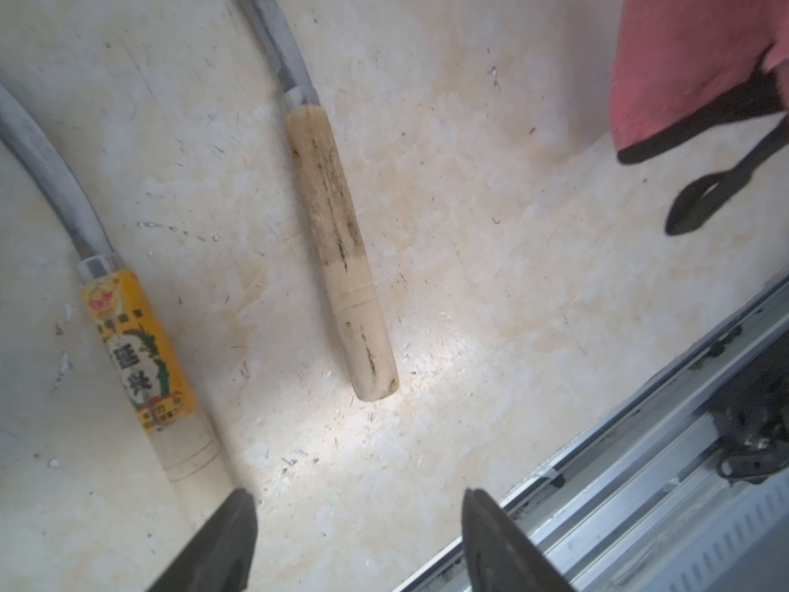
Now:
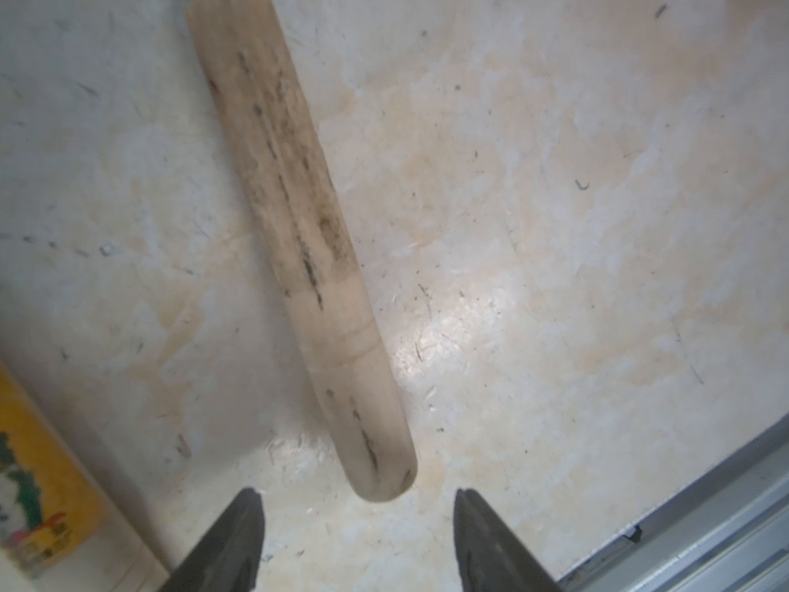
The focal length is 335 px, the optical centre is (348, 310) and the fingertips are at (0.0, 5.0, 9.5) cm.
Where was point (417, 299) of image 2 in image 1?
[398, 282]
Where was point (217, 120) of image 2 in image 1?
[288, 170]
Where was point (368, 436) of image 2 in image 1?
[369, 352]
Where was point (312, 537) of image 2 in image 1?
[325, 448]
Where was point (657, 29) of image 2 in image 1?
[531, 139]
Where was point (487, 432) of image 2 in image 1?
[445, 377]
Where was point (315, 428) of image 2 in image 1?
[331, 364]
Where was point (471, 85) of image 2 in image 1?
[429, 162]
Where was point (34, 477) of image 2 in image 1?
[166, 366]
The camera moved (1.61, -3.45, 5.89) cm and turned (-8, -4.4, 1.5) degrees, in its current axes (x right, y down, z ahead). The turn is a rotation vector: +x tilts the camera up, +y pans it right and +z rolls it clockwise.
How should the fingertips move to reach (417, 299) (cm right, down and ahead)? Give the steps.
Same point in image 1: (398, 282)
Lens distortion: small
Without the rotation = (398, 282) rotated by (8, 4.4, -1.5) degrees = (425, 232)
Parallax in y = 232 - 299 = -67 px
Pixels from centre = 232 - 310 = -78 px
Depth = (focal length * move down - pixels from centre * move ahead) / parallax = (335 * (-3.45) - (-78) * 5.89) / (-67) = (-1155.75 - (-459.42)) / (-67) = -696.33 / (-67) = 10.4 cm
Right of the camera = (x - centre x) * depth / focal length = (417 - 348) * 10.4 / 335 = 2.1 cm
Down from the camera = (y - centre y) * depth / focal length = (299 - 310) * 10.4 / 335 = -0.3 cm
From the fingertips = (right, down, depth) - fingertips = (2.1, -0.3, 10.4) - (0.0, 5.0, 9.5) = (2.1, -5.3, 0.9) cm
Between the fingers? no
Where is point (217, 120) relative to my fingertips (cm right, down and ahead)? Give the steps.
Same point in image 1: (288, 170)
Lens distortion: small
Without the rotation = (288, 170) rotated by (8, 4.4, -1.5) degrees = (306, 115)
Parallax in x = 306 - 217 = 89 px
Pixels from centre = 306 - 348 = -42 px
Depth = (focal length * move right - pixels from centre * move ahead) / parallax = (335 * 1.61 - (-42) * 5.89) / 89 = (539.35 - (-247.38)) / 89 = 786.73 / 89 = 8.8 cm
Right of the camera: about -3.5 cm
Down from the camera: about -4.7 cm
From the fingertips = (right, down, depth) - fingertips = (-3.5, -4.7, 8.8) - (0.0, 5.0, 9.5) = (-3.5, -9.7, -0.7) cm
Between the fingers? no
